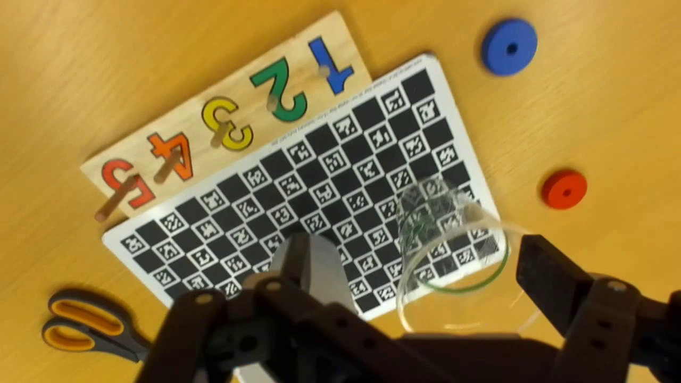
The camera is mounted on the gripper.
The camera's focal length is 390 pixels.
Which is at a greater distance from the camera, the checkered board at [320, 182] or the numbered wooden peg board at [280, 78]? The checkered board.
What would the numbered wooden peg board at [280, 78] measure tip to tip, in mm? Roughly 218 mm.
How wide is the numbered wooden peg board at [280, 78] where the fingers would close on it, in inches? Roughly 2.1 in.
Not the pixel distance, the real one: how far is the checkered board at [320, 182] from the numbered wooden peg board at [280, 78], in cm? Roughly 8.6 cm.
